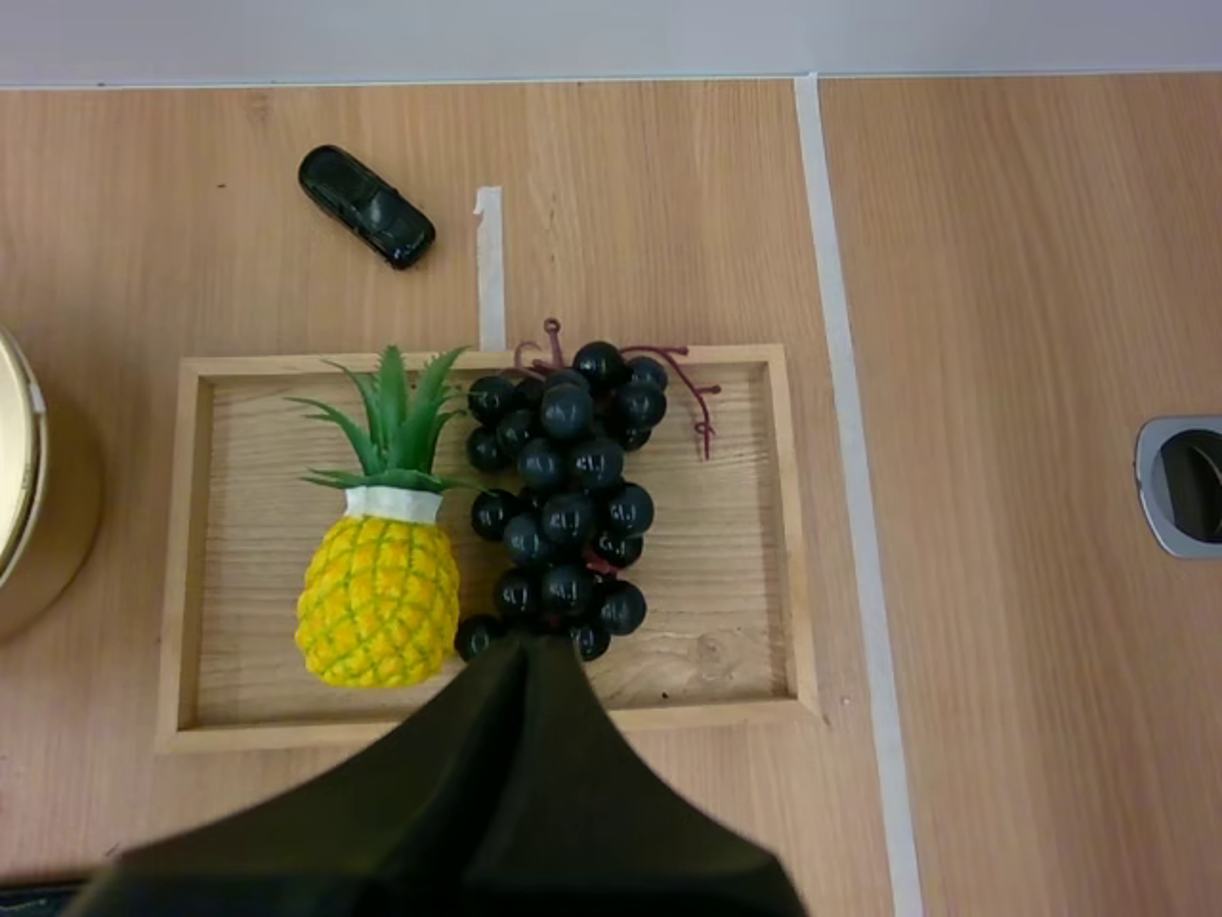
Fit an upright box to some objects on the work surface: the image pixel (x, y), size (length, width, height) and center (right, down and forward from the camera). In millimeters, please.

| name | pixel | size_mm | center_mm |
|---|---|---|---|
| black toy car | [344, 188] | [68, 27, 22] | [-113, -115, 345] |

